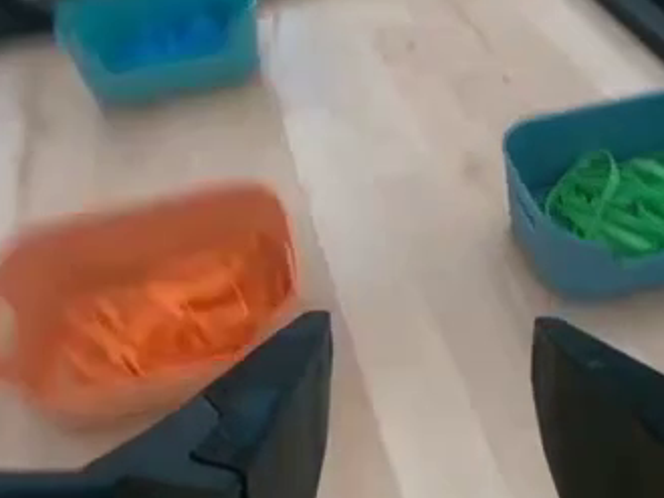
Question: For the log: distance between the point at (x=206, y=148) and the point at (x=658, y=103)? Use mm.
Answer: Roughly 306 mm.

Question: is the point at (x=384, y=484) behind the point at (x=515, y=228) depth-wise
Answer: Nope.

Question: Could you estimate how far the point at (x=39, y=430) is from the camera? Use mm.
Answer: Roughly 344 mm.

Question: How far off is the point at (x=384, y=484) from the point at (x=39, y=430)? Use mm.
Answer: Roughly 177 mm.

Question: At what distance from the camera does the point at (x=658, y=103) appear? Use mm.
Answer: Roughly 375 mm.

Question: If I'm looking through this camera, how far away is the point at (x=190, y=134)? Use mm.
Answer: Roughly 499 mm.

